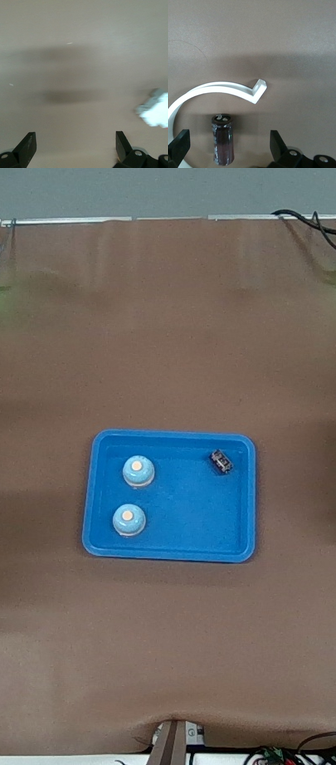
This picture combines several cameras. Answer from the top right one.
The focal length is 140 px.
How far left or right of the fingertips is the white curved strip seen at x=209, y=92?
Roughly 2.4 centimeters to the left for the white curved strip seen at x=209, y=92.
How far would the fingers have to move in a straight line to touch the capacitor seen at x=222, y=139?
Around 1.3 centimeters, I'd say.
